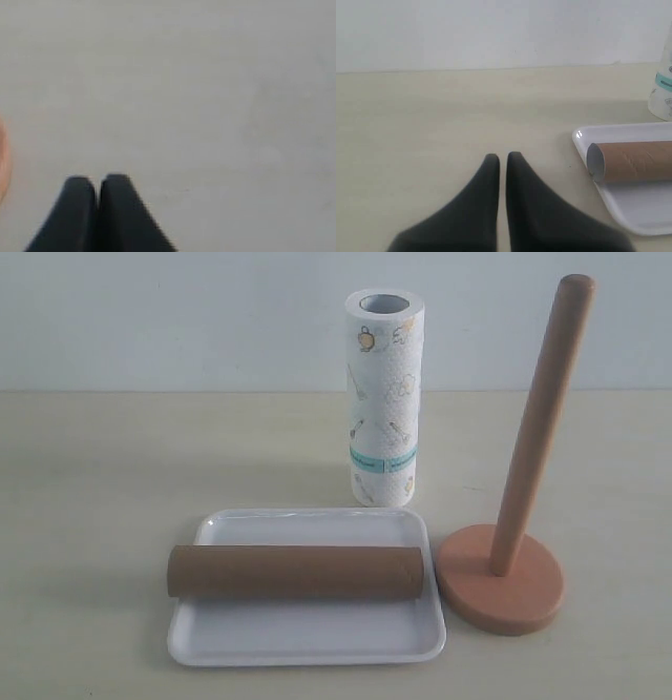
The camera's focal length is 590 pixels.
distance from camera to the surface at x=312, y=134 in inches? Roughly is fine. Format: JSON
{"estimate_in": 16}
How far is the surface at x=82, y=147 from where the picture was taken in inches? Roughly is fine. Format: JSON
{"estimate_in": 15}
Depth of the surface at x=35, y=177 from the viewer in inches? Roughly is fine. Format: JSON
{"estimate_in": 14}
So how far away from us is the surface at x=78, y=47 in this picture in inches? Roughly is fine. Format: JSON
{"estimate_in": 18}
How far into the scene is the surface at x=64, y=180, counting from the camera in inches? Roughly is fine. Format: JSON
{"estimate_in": 14}
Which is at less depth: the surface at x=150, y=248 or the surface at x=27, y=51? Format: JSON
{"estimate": "surface at x=150, y=248"}
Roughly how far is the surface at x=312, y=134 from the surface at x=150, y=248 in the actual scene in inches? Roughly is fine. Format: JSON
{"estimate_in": 13}
